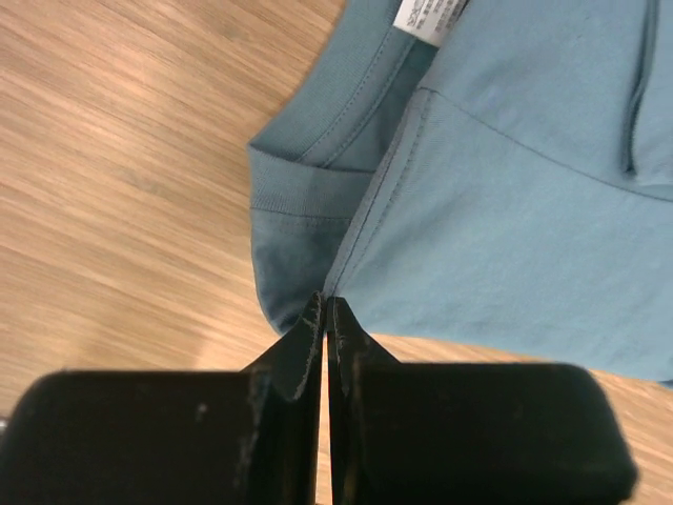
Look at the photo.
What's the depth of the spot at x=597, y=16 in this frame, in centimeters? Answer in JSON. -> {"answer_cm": 15.2}
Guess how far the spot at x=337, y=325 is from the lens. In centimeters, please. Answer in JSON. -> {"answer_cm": 11.2}
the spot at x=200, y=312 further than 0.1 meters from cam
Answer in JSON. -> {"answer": true}
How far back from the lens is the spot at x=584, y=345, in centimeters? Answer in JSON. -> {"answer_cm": 21.9}
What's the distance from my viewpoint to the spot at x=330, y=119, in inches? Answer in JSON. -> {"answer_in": 6.4}
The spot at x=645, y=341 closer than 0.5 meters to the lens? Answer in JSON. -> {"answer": true}
